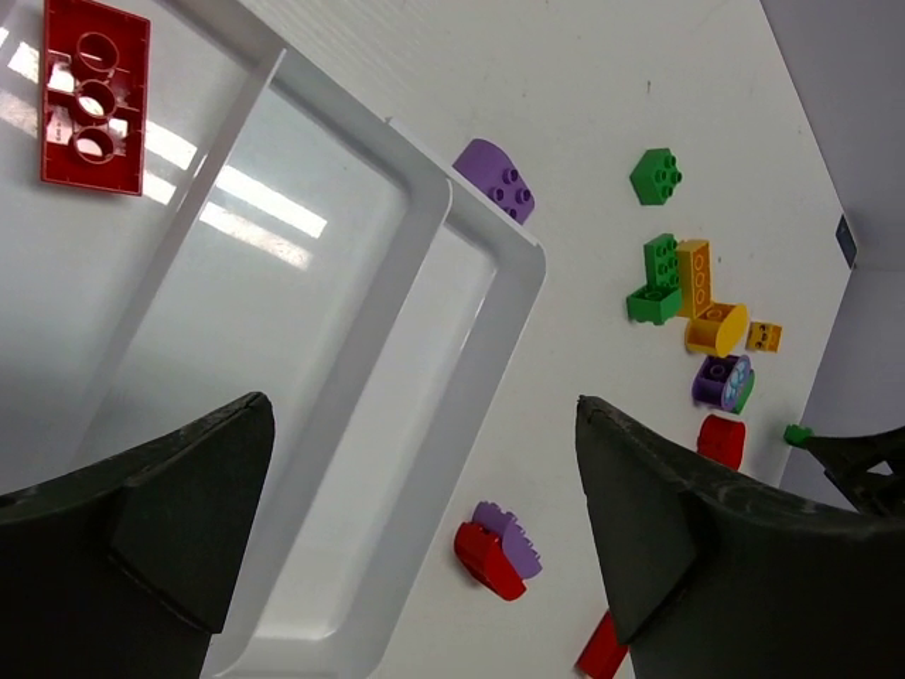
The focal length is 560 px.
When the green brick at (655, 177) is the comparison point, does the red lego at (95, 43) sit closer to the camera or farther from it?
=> Closer.
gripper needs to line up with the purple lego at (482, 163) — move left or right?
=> Right.
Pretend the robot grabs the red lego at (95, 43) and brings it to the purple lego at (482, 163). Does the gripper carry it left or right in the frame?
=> Right.
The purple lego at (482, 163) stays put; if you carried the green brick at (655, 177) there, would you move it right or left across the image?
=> Left.
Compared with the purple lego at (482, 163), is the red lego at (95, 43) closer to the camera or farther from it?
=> Closer.
